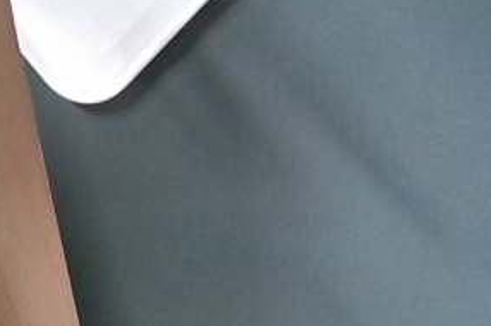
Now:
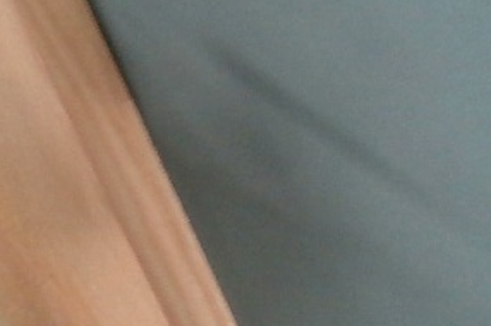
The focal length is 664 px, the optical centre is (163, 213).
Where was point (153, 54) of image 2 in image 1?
out of view
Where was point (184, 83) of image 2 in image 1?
out of view
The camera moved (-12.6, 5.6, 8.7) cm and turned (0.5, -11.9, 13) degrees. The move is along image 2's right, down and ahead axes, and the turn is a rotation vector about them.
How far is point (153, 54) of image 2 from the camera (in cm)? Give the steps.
In image 1: out of view, so can't triangulate
Depth by eye: about 39.9 cm
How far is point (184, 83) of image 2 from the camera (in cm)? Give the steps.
In image 1: out of view, so can't triangulate
Depth by eye: about 39.7 cm
